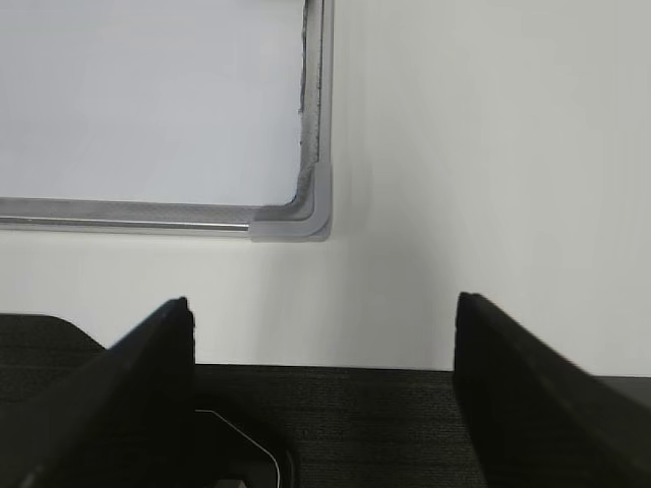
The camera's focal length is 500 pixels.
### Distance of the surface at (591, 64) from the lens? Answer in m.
0.333 meters

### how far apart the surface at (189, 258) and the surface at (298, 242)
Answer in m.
0.066 meters

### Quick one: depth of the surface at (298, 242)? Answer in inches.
11.9 inches

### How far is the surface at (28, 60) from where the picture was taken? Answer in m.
0.322 meters

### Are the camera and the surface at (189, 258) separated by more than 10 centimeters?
Yep

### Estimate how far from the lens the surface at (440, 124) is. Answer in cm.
32.2 centimeters

